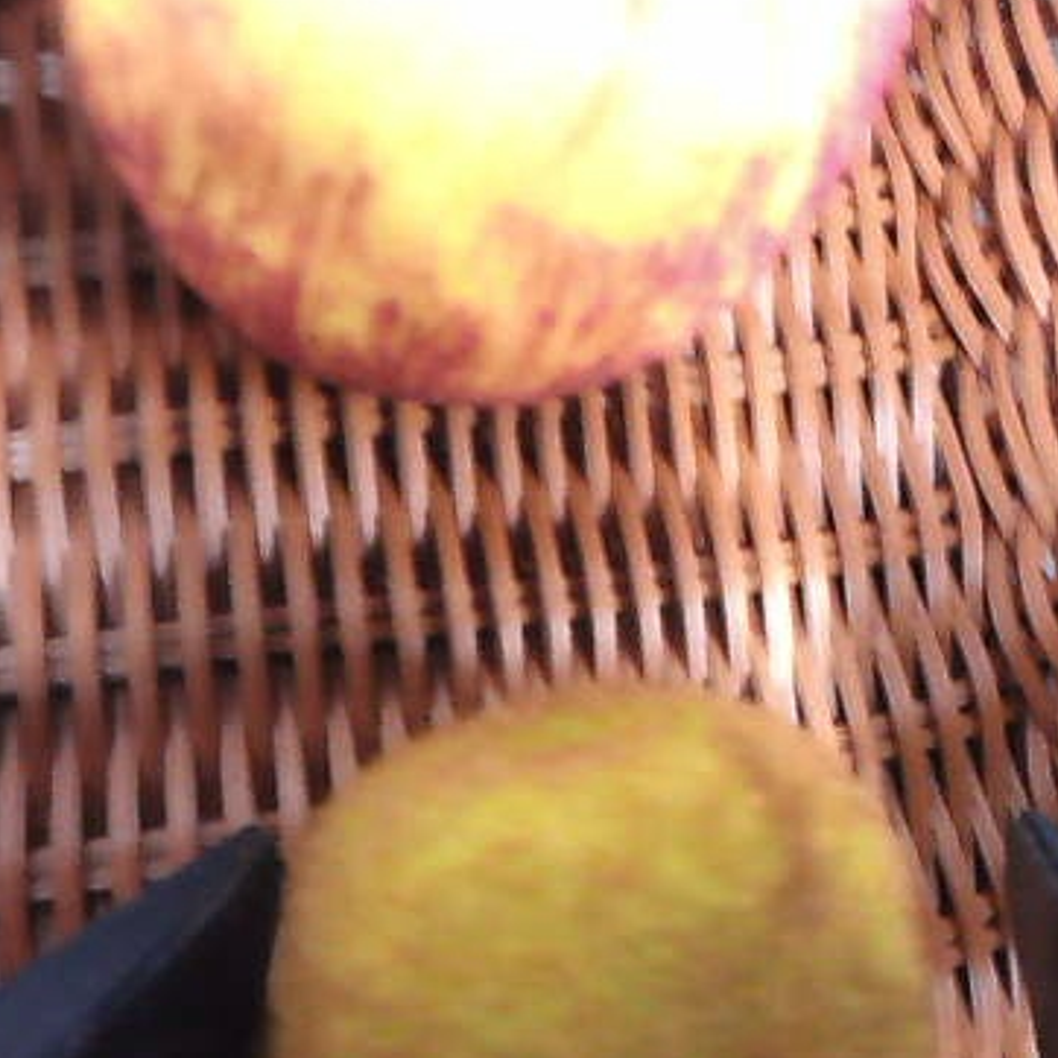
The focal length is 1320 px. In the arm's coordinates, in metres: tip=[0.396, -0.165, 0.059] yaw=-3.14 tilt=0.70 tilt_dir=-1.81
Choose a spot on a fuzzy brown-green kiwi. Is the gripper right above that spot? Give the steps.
Fuzzy brown-green kiwi: at (600, 980)
Spot straight below the gripper: (658, 858)
Gap right in the image ~ -0.010 m
Gap up in the image ~ -0.011 m
Image right, in the arm's axes = (cos(yaw), sin(yaw)) = (cos(-3.14), sin(-3.14)) = (-1.000, -0.002)
Image up, in the arm's axes = (-sin(yaw), cos(yaw)) = (0.002, -1.000)
Move = gap right * image right + gap up * image up = -0.010 * (-1.000, -0.002) + (-0.011) * (0.002, -1.000) = (0.010, 0.011) m
Target = tip + move = (0.396, -0.165) + (0.010, 0.011) = (0.406, -0.154) m
Distance to move = sqrt(0.010**2 + 0.011**2) = 0.015 m
Lined up (within 0.02 m)? 0.015 < 0.02, so yes
